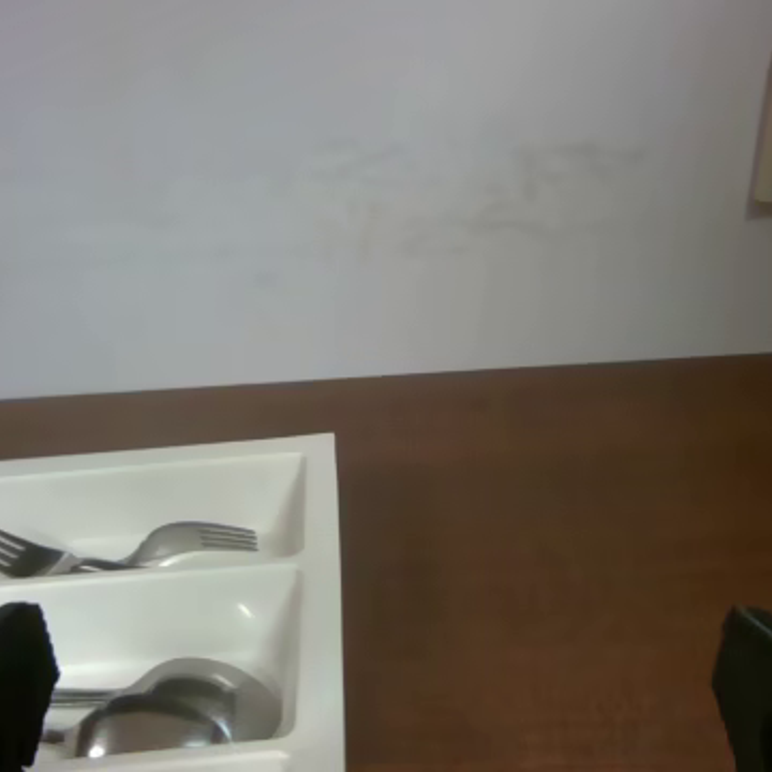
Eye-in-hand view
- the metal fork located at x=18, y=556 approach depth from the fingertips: 0.25 metres.
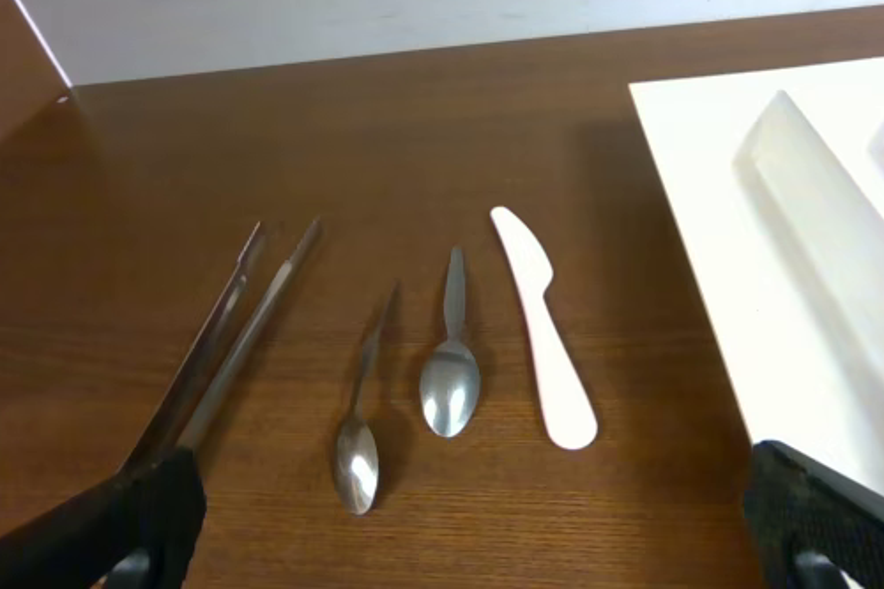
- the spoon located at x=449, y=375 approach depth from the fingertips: 0.15 metres.
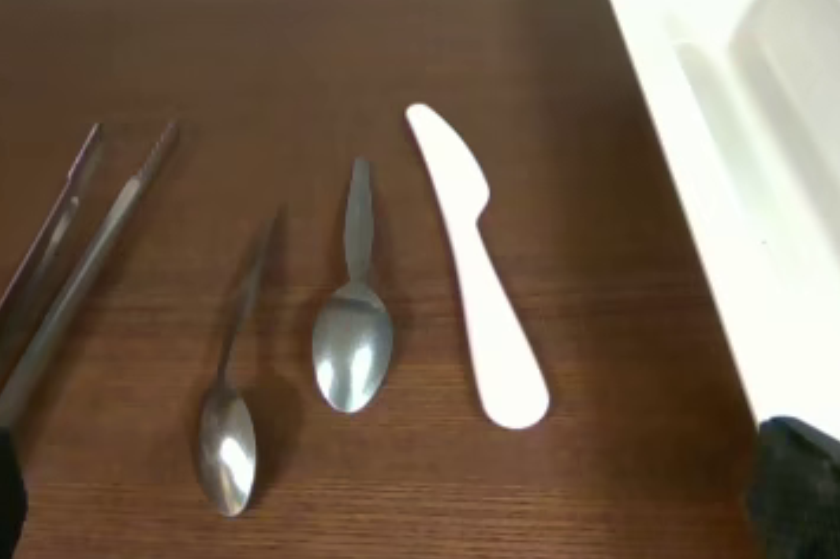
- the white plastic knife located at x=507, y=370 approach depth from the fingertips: 0.14 metres.
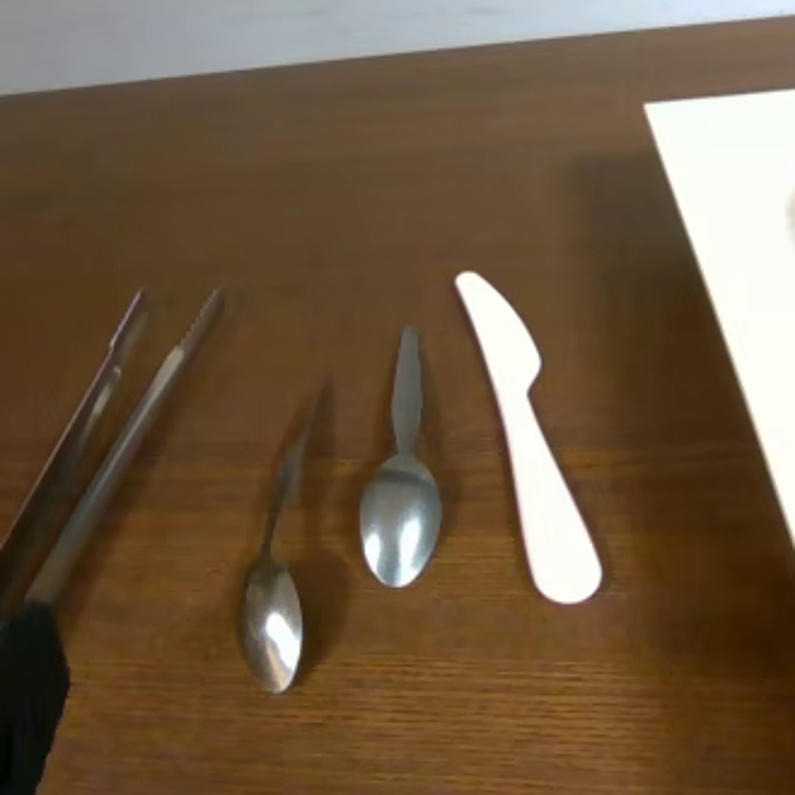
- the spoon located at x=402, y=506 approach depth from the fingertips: 0.15 metres.
